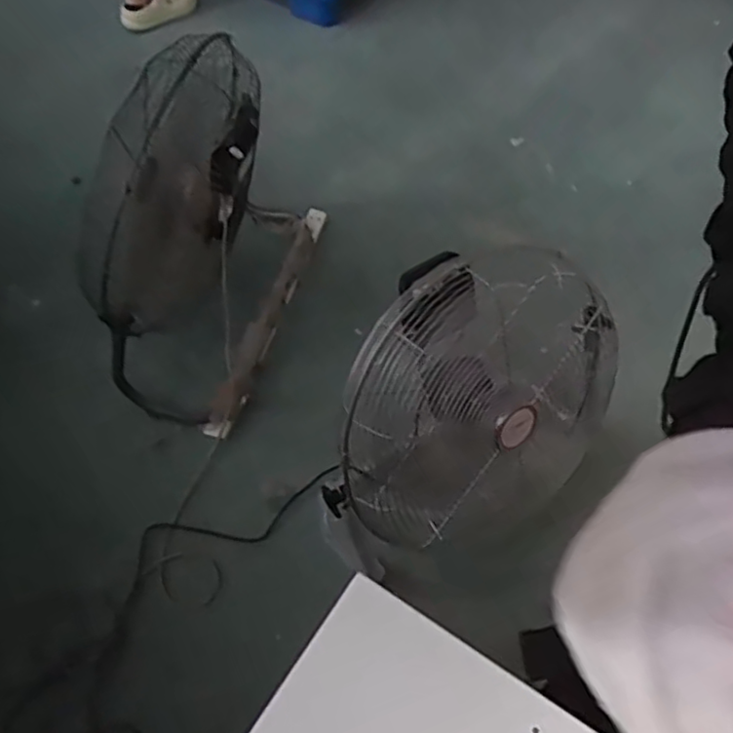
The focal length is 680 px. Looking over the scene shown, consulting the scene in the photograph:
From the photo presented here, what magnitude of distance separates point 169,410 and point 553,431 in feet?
2.239

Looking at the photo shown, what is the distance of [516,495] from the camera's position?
1.110 meters

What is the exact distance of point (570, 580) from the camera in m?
0.226

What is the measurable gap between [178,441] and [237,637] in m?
0.386

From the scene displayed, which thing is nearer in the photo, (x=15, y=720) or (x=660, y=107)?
(x=15, y=720)

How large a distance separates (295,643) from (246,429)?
396 millimetres

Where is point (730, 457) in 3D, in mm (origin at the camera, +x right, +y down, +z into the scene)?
(116, 29, 214)

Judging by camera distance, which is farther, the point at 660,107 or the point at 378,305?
the point at 660,107

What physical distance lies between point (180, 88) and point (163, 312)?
38.6cm

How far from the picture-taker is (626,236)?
5.149ft

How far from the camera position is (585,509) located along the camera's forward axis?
1.109 m

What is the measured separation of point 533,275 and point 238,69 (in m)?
0.621

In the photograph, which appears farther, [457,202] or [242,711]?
[457,202]

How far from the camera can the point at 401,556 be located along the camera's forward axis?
1.094m

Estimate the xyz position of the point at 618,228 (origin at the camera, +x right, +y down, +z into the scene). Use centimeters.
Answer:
(58.9, -32.3, 157.9)

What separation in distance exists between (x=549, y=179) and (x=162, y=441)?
1.143 metres

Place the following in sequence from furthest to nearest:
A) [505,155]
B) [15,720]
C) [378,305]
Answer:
[505,155] > [378,305] > [15,720]

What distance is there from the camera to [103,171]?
116.2cm

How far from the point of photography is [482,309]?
102.0 centimetres

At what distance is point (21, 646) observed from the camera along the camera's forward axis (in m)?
1.010

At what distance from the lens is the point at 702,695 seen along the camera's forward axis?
169mm

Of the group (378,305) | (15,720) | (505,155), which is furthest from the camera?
(505,155)

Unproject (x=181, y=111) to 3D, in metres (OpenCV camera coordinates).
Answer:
(-0.306, -0.422, 1.119)
